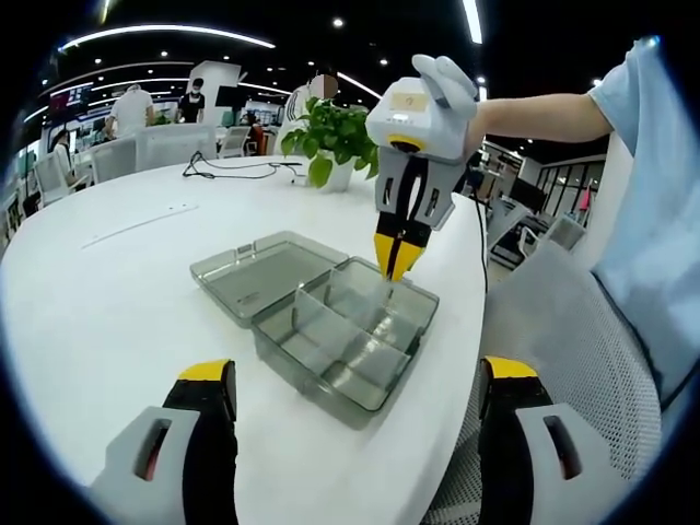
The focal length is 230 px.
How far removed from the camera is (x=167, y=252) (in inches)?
10.16

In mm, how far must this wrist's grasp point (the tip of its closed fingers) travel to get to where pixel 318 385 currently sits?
42

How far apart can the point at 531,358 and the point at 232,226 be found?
49.9 centimetres

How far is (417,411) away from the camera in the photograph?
166 mm

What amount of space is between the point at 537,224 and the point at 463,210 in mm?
1924

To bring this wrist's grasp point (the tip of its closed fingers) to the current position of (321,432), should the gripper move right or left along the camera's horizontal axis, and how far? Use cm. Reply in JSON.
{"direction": "left", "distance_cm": 2.9}

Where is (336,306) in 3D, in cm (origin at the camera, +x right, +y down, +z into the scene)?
(-2.3, 5.3, 26.3)

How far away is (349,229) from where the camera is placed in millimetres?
473

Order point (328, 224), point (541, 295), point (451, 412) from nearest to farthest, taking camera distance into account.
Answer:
point (451, 412) → point (541, 295) → point (328, 224)

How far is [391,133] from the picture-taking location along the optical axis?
13.7cm

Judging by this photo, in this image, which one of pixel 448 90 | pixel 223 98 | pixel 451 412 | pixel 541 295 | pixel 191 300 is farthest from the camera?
pixel 223 98

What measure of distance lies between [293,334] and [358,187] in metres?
0.730

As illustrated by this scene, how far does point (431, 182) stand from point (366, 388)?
7.42 inches

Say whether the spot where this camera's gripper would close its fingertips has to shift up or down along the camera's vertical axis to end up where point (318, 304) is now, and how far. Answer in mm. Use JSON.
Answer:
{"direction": "up", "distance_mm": 22}

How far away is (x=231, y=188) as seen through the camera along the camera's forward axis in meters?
0.546

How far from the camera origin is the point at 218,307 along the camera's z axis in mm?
212

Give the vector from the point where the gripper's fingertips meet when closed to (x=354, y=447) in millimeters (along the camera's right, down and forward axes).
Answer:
(-4, 80, 14)

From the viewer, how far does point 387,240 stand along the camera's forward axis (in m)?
0.217

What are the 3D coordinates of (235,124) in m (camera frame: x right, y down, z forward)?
(-1.899, -2.162, 2.816)

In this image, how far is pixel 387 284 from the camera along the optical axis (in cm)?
26.7

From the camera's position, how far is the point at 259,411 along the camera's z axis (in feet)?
0.447

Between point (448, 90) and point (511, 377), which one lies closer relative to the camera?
point (511, 377)

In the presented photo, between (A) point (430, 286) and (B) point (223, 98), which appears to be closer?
(A) point (430, 286)

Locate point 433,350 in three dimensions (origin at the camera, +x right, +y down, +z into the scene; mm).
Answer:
(88, 101, 236)

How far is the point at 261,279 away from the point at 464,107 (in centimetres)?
24.0

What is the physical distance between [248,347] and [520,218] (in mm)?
1353

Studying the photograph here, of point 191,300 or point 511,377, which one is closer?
point 511,377
